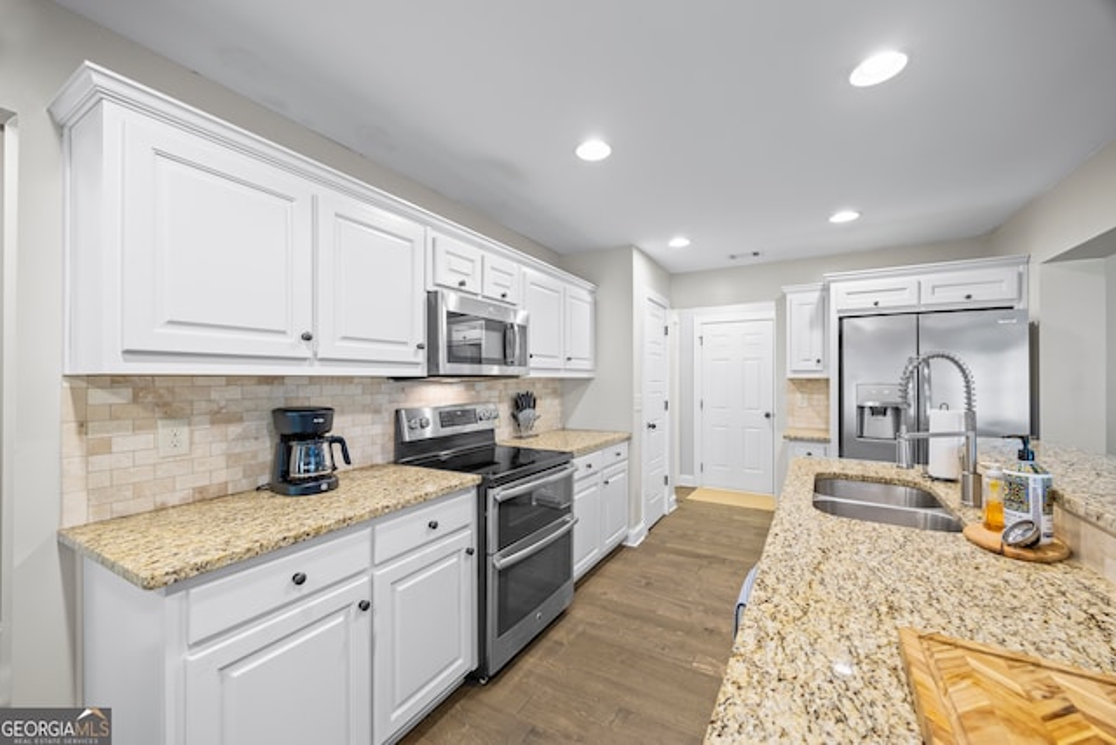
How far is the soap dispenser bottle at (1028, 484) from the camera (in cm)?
113.3
